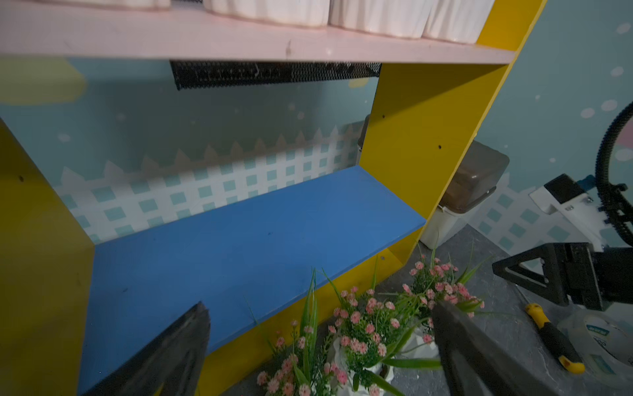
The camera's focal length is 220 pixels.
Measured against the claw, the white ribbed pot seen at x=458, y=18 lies right.
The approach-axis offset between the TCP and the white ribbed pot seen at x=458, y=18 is 20.7 centimeters.
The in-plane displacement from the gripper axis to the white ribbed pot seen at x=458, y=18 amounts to 13.9 centimeters to the right and 13.3 centimeters up.
